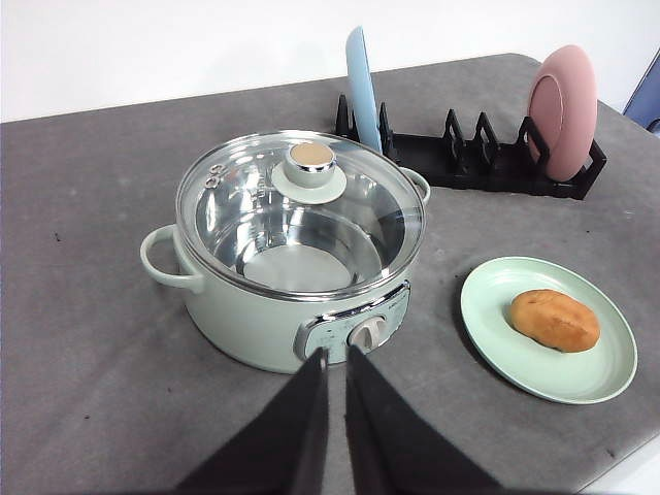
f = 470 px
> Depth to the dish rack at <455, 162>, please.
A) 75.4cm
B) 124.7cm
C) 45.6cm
A
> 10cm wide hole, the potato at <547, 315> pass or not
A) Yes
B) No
A
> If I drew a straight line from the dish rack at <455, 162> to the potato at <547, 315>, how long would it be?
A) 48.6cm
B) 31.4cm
B
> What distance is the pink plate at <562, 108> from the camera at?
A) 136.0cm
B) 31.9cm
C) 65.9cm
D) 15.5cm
C
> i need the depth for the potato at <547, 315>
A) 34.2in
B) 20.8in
B
